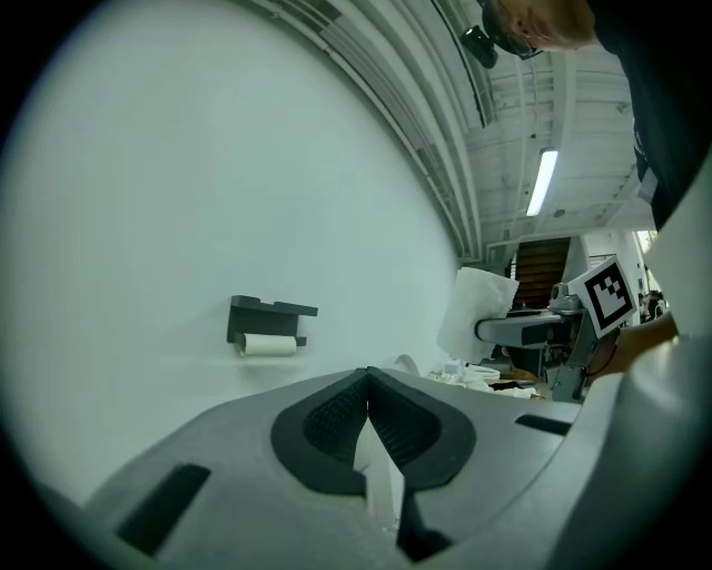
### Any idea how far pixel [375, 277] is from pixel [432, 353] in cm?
107.6

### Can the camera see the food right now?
No

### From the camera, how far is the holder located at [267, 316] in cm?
37.2

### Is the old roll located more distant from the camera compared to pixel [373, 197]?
No

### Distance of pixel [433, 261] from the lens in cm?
155.6

